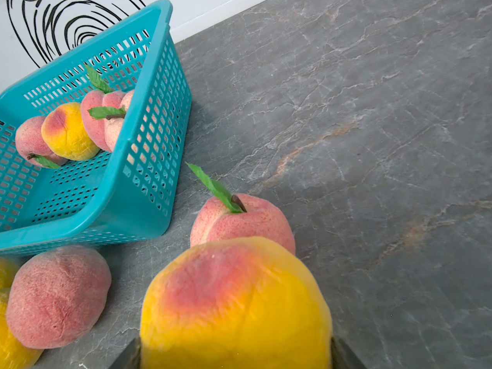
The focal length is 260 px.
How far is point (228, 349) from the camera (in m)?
0.07
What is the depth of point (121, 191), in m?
0.19
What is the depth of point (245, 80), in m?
0.33
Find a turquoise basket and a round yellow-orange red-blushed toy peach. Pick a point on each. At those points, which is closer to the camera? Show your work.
Turquoise basket: pixel (0, 206), depth ≈ 37.9 cm
Round yellow-orange red-blushed toy peach: pixel (238, 324), depth ≈ 7.7 cm
Compare the depths: 7.7 < 37.9
Answer: round yellow-orange red-blushed toy peach
